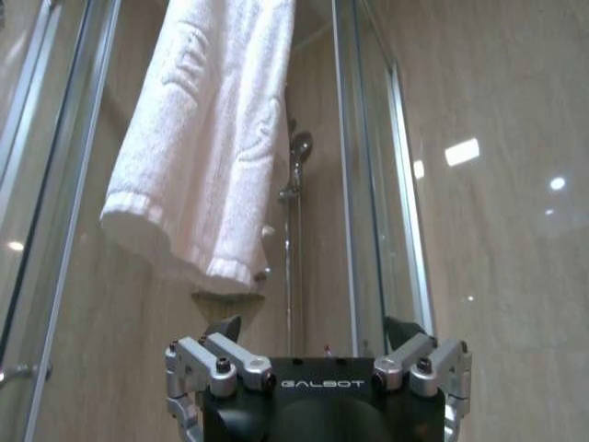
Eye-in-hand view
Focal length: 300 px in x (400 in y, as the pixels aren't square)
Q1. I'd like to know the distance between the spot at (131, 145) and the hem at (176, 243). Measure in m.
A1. That's roughly 0.09 meters.

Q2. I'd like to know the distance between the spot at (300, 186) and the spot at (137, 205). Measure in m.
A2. That's roughly 0.97 meters.

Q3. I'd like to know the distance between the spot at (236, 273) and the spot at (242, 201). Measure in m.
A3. That's roughly 0.07 meters.

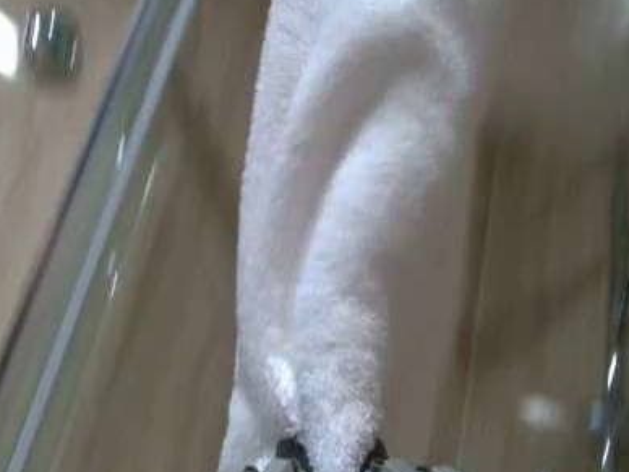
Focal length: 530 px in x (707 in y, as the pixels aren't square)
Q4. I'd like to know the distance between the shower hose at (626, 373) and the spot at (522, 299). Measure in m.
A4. That's roughly 0.30 meters.

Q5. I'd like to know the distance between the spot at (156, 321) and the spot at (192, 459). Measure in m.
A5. That's roughly 0.19 meters.

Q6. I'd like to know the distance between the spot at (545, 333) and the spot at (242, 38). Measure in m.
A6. That's roughly 0.78 meters.

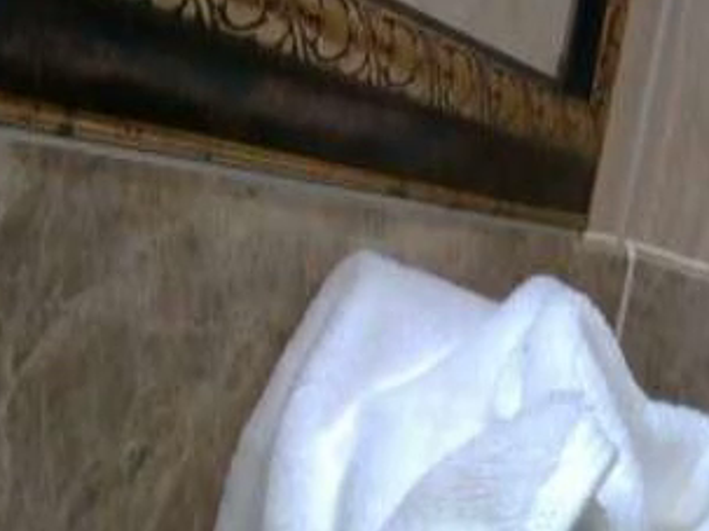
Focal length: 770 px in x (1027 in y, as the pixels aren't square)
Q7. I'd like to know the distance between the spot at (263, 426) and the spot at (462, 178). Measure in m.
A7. That's roughly 0.13 meters.

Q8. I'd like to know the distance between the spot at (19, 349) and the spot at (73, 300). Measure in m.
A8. That's roughly 0.02 meters.

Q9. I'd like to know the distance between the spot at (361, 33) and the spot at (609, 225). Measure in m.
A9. That's roughly 0.31 meters.

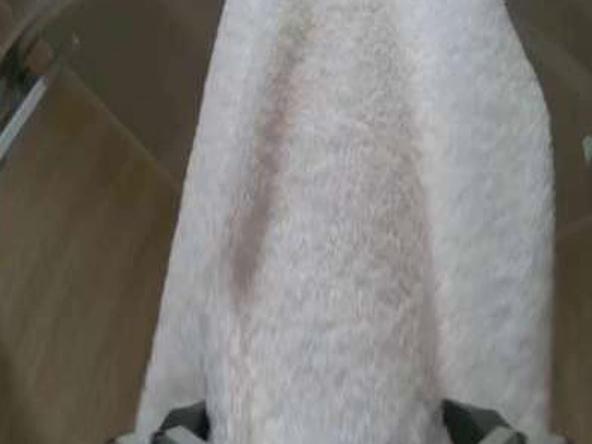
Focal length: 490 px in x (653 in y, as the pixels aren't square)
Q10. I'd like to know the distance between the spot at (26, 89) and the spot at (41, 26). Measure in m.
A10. That's roughly 0.06 meters.

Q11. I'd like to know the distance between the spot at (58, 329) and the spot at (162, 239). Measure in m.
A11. That's roughly 0.27 meters.

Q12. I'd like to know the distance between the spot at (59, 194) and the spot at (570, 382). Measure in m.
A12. That's roughly 0.97 meters.

